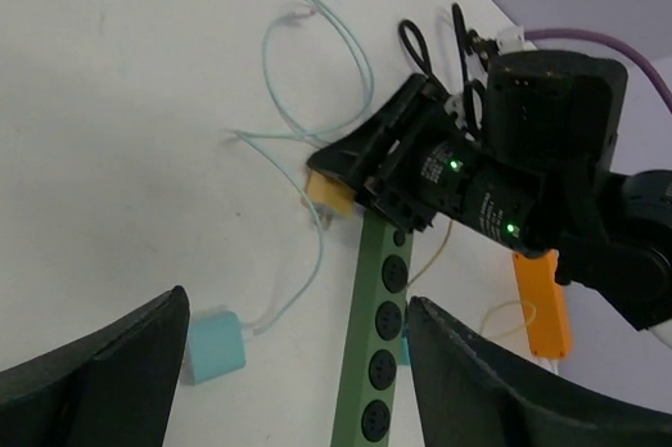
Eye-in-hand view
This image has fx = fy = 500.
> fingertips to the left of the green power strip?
Yes.
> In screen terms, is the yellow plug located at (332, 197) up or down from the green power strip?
Up.
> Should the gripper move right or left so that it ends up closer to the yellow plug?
Right.
